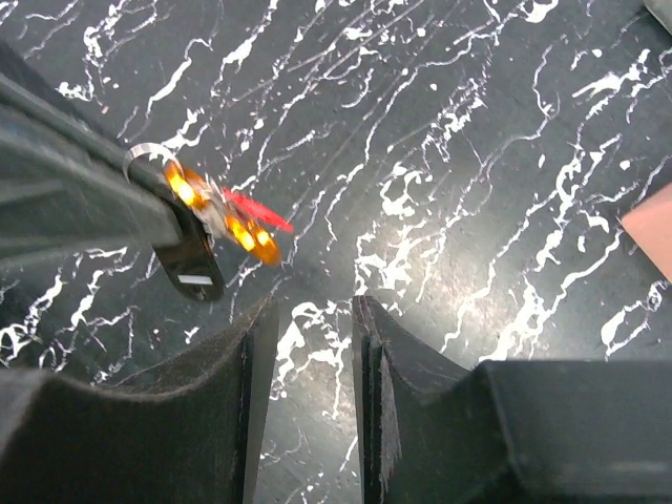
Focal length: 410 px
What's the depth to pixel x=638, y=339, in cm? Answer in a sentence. The camera is separated from pixel x=638, y=339 by 29cm.
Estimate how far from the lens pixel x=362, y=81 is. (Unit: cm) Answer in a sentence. Pixel x=362, y=81 lies at roughly 34cm from the camera.
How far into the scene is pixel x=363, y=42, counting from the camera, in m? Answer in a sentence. From where the picture was taken, pixel x=363, y=42 is about 0.34m away.
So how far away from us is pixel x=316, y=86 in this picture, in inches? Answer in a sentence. Pixel x=316, y=86 appears at a camera distance of 14in.
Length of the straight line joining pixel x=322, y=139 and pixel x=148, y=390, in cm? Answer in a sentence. Between pixel x=322, y=139 and pixel x=148, y=390, the distance is 30cm.
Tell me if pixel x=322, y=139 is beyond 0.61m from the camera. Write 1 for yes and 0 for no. 0
